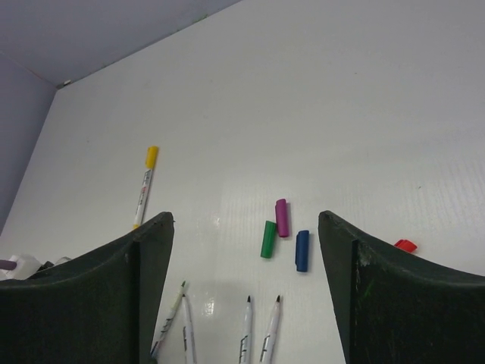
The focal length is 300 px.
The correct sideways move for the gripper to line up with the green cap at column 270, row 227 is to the right.
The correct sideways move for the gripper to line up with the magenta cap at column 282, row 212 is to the right.
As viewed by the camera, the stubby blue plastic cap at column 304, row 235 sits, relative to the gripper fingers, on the right.
